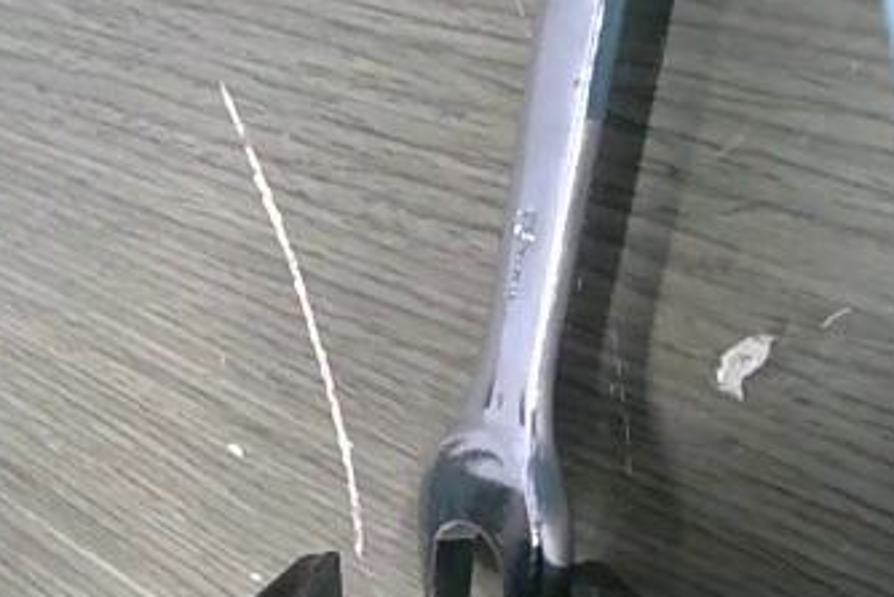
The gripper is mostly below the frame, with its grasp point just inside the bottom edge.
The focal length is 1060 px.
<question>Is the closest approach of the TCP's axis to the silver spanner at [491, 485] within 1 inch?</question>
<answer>Yes.</answer>
